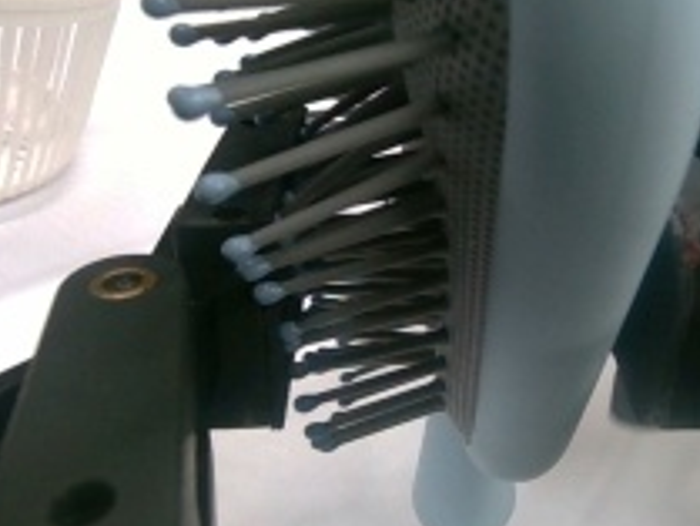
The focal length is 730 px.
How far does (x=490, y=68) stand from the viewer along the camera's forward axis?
6.1 cm

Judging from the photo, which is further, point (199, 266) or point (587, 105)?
point (199, 266)

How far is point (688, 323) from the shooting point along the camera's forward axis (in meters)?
0.08

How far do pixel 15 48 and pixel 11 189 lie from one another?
6.6 centimetres

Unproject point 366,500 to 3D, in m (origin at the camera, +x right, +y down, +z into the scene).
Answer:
(0.006, 0.081, 0.254)

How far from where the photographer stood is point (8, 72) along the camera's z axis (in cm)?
25.5

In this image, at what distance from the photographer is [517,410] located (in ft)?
0.28

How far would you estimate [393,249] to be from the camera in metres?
0.08

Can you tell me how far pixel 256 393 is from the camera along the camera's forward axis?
0.09 m

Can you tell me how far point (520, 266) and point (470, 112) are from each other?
0.02m

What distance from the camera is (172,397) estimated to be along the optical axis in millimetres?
64

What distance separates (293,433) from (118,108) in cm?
20.6

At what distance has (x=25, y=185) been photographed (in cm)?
30.0

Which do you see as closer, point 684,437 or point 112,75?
point 684,437

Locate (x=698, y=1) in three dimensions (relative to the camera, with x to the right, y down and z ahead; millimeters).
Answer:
(26, -20, 51)

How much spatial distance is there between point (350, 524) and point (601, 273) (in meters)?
0.20

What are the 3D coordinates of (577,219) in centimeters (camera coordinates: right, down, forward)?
(2.0, -0.4, 6.3)

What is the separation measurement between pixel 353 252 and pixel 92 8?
21.9 centimetres

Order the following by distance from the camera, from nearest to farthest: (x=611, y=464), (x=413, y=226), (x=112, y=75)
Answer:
1. (x=413, y=226)
2. (x=611, y=464)
3. (x=112, y=75)

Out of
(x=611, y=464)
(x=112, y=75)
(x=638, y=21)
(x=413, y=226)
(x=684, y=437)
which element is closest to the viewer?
(x=638, y=21)

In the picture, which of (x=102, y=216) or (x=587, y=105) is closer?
(x=587, y=105)

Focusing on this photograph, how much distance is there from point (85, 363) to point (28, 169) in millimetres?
254

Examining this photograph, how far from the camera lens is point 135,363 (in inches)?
2.66
